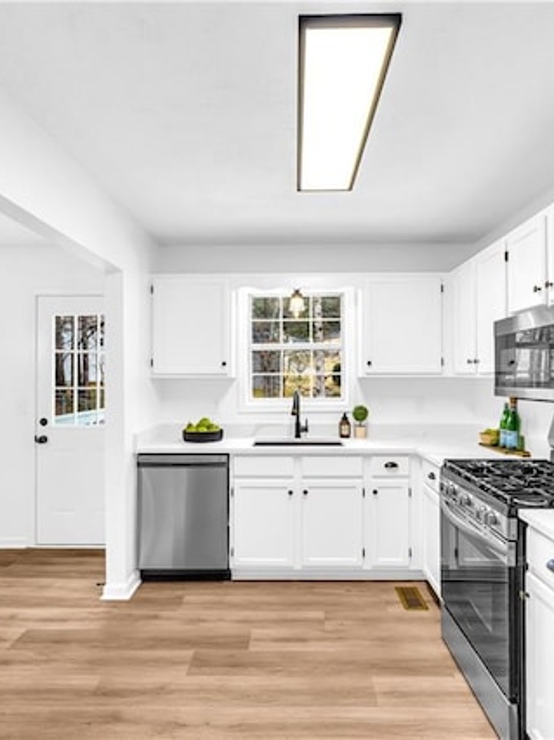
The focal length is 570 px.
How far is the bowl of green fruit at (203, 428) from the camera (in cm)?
429.7
